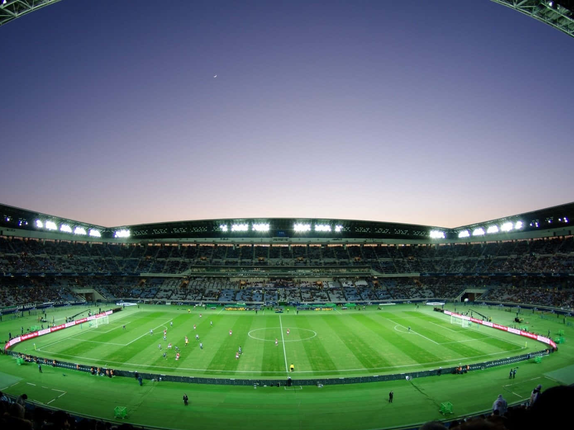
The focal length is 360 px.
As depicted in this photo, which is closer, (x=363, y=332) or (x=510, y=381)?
(x=510, y=381)

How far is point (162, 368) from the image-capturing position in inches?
1314

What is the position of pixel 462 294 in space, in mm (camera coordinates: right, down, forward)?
(38049, 17348, 78559)

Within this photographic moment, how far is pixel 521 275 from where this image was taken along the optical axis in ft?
241

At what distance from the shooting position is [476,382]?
97.9 feet

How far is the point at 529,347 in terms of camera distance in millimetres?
39251

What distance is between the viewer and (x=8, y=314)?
56.2m

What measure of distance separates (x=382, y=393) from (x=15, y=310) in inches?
2359

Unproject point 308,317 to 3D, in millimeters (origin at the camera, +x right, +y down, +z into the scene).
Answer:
(3647, 17774, 61818)

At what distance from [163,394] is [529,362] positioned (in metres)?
33.5

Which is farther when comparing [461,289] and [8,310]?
[461,289]

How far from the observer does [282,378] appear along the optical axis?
3119cm

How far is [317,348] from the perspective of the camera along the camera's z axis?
41.2m

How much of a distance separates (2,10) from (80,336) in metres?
38.7

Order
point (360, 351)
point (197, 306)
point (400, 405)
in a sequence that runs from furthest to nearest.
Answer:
1. point (197, 306)
2. point (360, 351)
3. point (400, 405)

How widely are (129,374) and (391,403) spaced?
2205 centimetres

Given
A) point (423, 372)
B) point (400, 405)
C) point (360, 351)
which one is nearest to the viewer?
point (400, 405)

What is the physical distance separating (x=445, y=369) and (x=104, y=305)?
212 ft

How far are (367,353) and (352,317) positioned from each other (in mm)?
22822

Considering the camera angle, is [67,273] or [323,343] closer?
[323,343]

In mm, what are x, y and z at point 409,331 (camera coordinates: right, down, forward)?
(16650, 15821, 49074)

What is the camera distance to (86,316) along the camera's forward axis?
57293mm

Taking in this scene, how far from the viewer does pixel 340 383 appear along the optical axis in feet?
97.7
